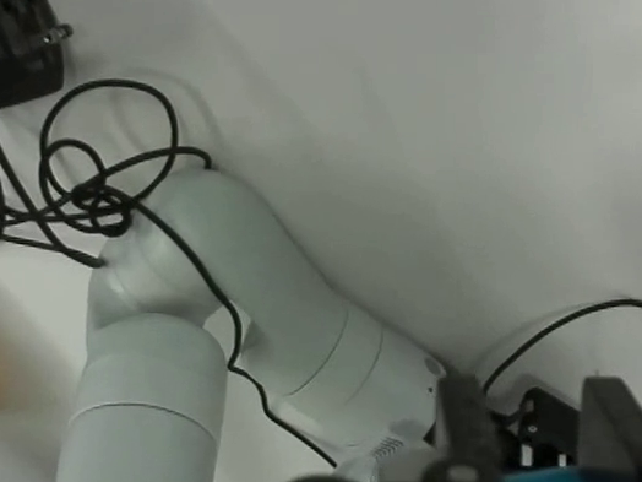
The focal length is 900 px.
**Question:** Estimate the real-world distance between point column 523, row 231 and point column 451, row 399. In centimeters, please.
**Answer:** 36.4

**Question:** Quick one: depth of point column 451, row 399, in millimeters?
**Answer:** 155

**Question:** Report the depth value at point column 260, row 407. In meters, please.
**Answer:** 0.651

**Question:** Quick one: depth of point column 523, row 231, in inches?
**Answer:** 19.9

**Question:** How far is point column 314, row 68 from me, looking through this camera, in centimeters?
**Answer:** 46.4

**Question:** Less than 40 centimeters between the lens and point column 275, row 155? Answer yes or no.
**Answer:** no

